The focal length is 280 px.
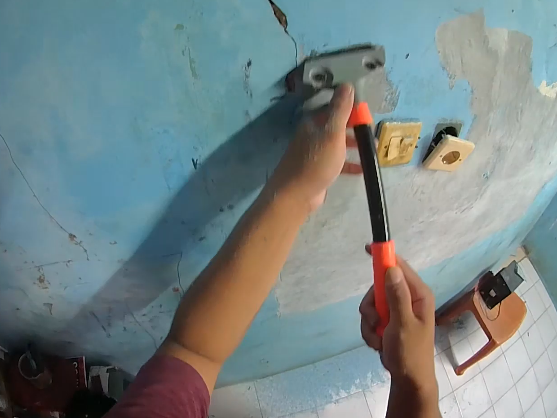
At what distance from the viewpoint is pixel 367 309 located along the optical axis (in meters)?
0.271

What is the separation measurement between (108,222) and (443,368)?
196.7 cm

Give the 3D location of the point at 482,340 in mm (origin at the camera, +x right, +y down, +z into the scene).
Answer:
(1543, 910, 1450)

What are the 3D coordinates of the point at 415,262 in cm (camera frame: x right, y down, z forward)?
(41.1, 14.9, 74.1)

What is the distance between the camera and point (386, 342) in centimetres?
23.6

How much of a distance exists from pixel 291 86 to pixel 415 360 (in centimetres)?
31.0

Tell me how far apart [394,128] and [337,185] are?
5.14 inches

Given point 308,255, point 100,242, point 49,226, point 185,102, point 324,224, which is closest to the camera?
point 185,102

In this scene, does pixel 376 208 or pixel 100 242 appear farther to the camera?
pixel 100 242

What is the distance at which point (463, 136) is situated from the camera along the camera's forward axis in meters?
0.414

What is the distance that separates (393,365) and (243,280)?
185 mm

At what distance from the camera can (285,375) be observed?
1.371 meters

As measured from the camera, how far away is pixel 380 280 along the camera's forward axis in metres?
0.259

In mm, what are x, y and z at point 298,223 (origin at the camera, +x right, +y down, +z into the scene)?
(21, 14, 278)

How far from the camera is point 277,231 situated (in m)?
0.268

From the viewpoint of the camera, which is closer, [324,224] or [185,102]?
[185,102]

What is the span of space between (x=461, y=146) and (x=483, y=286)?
1.494 metres

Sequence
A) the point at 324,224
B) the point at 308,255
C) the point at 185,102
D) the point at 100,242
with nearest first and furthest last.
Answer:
the point at 185,102
the point at 100,242
the point at 324,224
the point at 308,255

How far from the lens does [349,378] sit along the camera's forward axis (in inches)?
53.26

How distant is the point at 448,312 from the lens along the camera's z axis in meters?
1.521

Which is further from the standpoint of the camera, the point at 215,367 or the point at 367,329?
the point at 215,367

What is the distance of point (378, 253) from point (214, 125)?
0.217 metres

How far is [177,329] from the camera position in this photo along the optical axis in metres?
0.296
